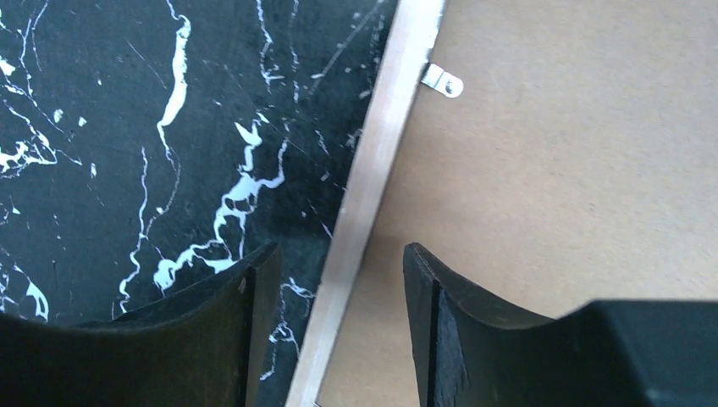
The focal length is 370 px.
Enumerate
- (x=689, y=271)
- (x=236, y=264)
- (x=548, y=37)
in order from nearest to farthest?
(x=236, y=264)
(x=548, y=37)
(x=689, y=271)

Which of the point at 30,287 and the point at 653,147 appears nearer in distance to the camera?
the point at 653,147

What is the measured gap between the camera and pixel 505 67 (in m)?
0.142

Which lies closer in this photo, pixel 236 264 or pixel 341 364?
pixel 236 264

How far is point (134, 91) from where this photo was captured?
16.4 centimetres

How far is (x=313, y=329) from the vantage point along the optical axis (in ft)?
0.635

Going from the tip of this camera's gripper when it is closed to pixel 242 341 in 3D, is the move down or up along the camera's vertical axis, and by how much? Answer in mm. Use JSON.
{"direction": "down", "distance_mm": 18}

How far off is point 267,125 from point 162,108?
0.162 feet

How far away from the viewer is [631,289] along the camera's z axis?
0.168m

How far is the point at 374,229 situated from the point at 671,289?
0.138 m

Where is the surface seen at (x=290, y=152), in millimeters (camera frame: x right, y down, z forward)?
(-31, -25, 168)

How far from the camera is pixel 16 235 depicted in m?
0.200

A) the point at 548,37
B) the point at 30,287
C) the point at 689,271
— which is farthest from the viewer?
the point at 30,287

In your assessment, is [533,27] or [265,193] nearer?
[533,27]

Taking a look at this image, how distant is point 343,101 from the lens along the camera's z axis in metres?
0.157

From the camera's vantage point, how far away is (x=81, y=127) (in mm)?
173

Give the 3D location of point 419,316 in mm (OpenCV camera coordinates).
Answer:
(18, 34, 113)

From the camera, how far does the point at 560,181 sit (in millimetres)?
155

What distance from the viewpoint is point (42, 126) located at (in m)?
0.175

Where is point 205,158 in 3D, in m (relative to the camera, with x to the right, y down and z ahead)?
(-0.073, -0.023, 0.173)

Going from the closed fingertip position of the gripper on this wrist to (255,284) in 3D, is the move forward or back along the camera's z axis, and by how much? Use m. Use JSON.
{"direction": "back", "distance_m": 0.039}

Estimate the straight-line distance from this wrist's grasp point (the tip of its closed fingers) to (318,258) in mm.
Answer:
40

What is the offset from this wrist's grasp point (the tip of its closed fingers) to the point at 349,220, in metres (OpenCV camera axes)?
(0.003, -0.012, 0.020)

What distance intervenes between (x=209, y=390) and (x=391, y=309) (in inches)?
4.66

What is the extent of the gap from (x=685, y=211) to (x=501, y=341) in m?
0.160

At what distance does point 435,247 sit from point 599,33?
10.5cm
